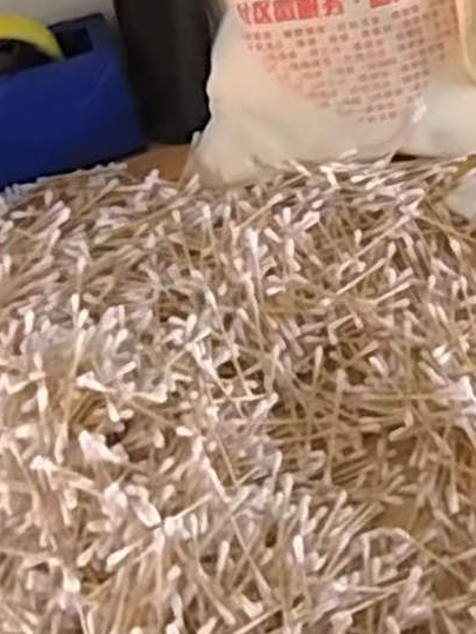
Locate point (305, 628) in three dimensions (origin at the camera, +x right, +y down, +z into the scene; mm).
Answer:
(35, 155, 477)

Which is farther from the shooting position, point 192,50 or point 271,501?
point 192,50

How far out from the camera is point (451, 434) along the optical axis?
0.558 m

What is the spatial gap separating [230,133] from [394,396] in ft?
0.806

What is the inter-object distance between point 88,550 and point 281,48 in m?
0.355

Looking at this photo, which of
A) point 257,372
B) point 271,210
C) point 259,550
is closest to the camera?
point 259,550

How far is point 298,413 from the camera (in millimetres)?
585

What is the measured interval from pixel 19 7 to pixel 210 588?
1.438 feet

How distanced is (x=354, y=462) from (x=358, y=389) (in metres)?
0.046

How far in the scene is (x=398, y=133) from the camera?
655mm

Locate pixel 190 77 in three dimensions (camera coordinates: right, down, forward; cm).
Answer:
(-3.7, -18.7, 70.9)

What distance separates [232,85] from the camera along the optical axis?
674 mm

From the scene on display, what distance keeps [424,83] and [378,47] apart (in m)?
0.044

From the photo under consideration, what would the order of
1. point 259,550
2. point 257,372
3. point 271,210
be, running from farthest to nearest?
point 271,210 > point 257,372 > point 259,550

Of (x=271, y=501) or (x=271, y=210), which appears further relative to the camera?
(x=271, y=210)

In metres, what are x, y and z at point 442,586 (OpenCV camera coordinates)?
(0.114, 0.149, 0.519)

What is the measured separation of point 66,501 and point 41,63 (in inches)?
13.59

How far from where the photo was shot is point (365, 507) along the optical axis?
554mm

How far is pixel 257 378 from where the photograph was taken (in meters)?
0.589

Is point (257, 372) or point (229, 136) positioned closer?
point (257, 372)

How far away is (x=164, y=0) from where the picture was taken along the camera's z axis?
65.7 centimetres

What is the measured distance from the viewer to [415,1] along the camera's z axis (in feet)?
2.030

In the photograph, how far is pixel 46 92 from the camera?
0.668 meters
